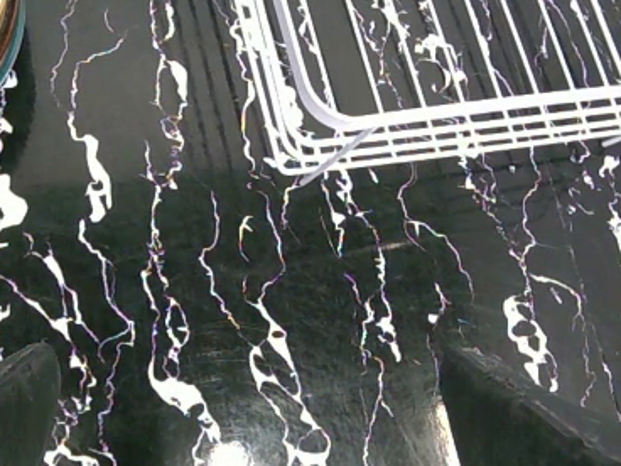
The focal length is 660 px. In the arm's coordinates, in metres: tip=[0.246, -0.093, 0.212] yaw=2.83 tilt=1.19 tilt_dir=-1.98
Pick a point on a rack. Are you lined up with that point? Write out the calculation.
Rack: pixel (431, 9)
Spot straight below the gripper: (161, 433)
Gap right in the image ≈ 0.173 m
Gap up in the image ≈ 0.296 m
Image right, in the arm's axes = (cos(yaw), sin(yaw)) = (cos(2.83), sin(2.83)) = (-0.952, 0.307)
Image up, in the arm's axes = (-sin(yaw), cos(yaw)) = (-0.307, -0.952)
Move = gap right × image right + gap up × image up = 0.173 × (-0.952, 0.307) + 0.296 × (-0.307, -0.952) = (-0.256, -0.229) m
New position = tip + move = (0.246, -0.093) + (-0.256, -0.229) = (-0.010, -0.322) m
Distance to move = √((-0.256)² + (-0.229)²) = 0.343 m
Lined up (within 0.02 m)? 0.343 ≥ 0.02, so no
